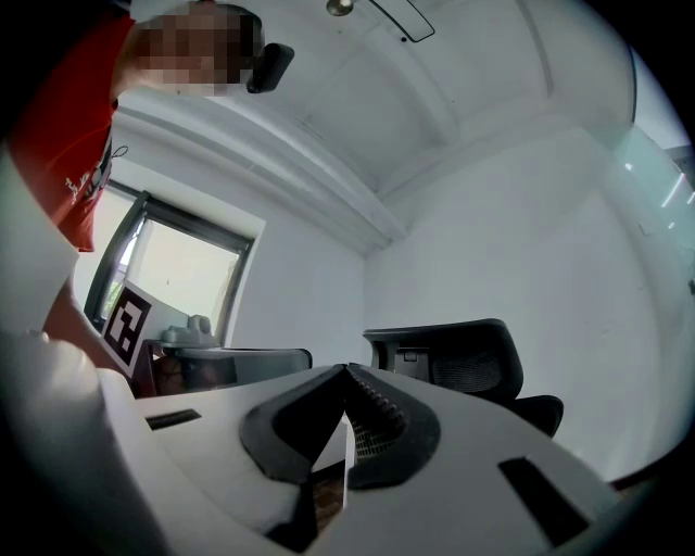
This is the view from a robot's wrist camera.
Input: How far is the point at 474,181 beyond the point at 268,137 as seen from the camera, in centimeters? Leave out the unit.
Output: 45.2
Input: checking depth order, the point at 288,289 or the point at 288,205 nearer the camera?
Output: point at 288,289
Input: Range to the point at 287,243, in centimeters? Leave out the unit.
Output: 119.9
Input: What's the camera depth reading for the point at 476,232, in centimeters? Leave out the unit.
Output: 113.6
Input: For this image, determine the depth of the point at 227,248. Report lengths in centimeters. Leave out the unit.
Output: 115.3
